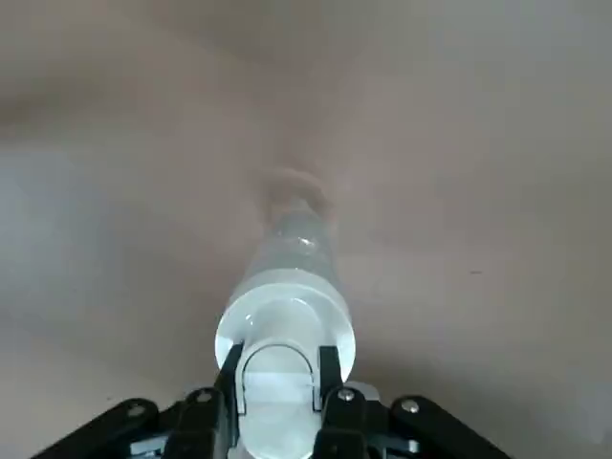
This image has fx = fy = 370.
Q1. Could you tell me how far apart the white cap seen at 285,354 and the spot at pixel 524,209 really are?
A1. The distance is about 344 millimetres.

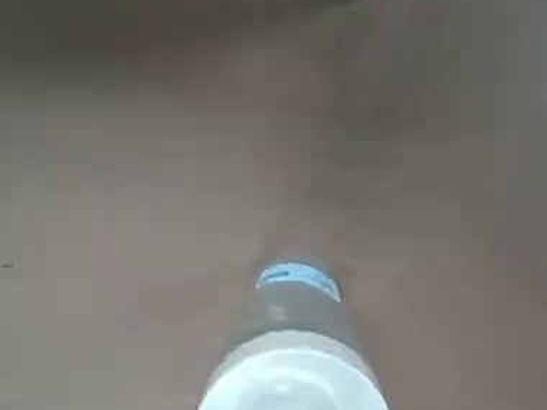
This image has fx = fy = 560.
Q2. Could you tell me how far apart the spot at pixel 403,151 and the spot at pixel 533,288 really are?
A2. The distance is about 129 millimetres.

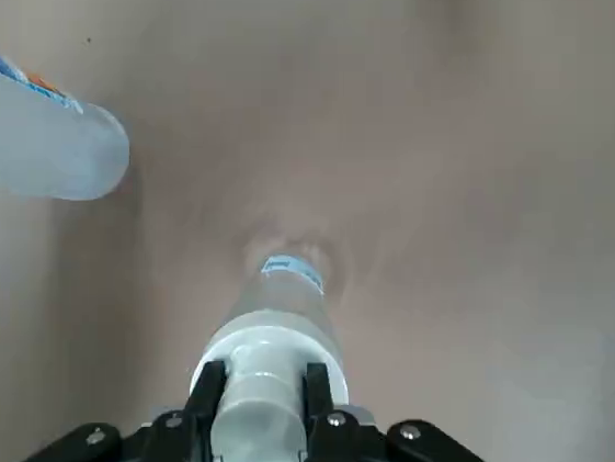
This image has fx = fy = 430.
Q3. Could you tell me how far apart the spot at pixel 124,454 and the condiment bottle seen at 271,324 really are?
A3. The distance is about 65 millimetres.

